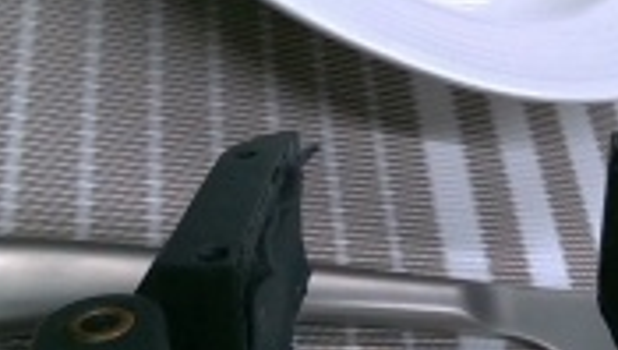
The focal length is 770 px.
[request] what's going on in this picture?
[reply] a dark gripper is over a striped woven placemat, with a shiny metal utensil and part of a white plate in view.
[request] How much deeper does the point at 132,61 sit in the image than the point at pixel 90,273? In centimetres, please. Answer in JSON.
[reply] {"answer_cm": 4.9}
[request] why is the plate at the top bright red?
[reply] it isn't red, the plate is white.
[request] Can you estimate how far the point at 132,61 is from the point at pixel 90,273? In centimetres, please. Answer in JSON.
[reply] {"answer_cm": 6.2}
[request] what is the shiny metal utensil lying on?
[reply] a striped woven placemat
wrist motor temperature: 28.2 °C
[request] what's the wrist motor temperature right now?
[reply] 28.2 °C
